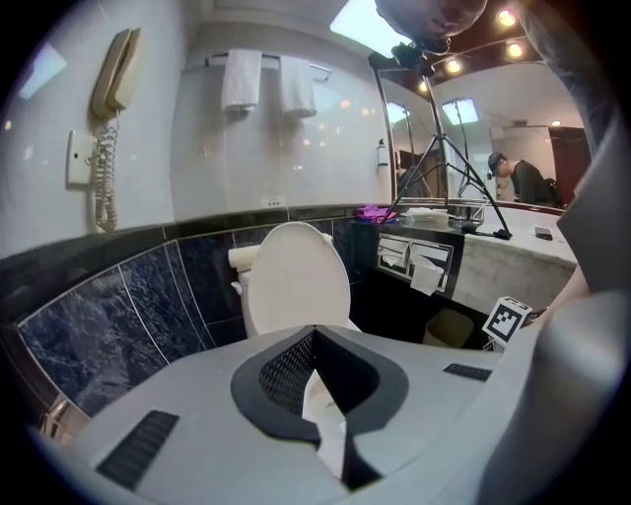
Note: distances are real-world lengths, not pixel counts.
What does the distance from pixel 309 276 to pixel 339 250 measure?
0.351 m

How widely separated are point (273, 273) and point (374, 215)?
54.3 centimetres

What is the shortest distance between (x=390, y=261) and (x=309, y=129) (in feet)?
2.280

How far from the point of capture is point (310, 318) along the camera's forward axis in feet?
1.596

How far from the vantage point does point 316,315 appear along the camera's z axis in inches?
19.55

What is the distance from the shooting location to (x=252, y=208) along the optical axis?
0.568 metres

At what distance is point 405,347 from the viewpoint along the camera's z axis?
6.5 centimetres

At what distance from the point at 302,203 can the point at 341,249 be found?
1.056ft

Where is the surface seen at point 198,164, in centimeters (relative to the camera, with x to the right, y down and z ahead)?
(-43.2, -32.9, 43.8)

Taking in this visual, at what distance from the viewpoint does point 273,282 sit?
0.442 metres

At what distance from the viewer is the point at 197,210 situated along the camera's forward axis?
0.478m

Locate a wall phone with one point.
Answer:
[113,80]

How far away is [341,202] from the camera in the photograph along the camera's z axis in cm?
73.5

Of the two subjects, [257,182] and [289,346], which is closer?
[289,346]

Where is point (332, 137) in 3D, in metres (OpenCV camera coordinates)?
(0.102, -0.565, 0.636)

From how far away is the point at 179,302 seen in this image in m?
0.402

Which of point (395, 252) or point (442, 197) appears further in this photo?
point (442, 197)

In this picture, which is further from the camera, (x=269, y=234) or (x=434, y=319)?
(x=434, y=319)
